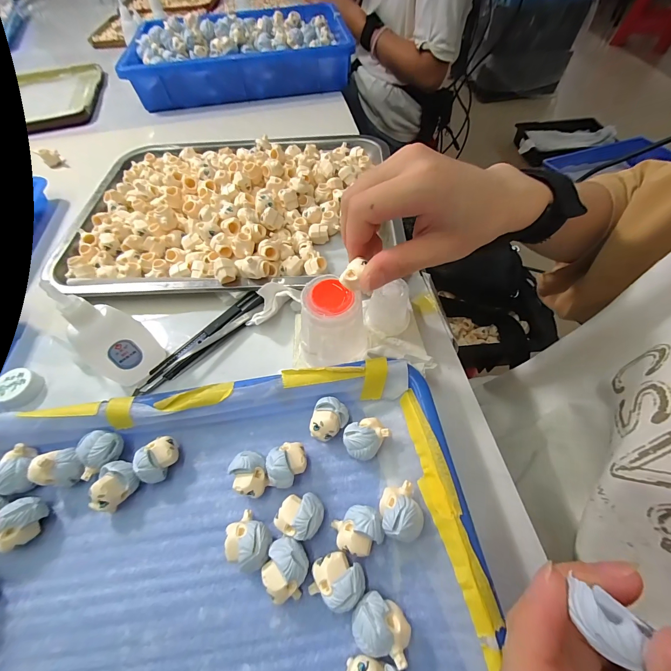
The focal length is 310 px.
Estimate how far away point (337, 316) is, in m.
0.20
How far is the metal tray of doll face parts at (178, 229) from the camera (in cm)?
34.8
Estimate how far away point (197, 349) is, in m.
0.26
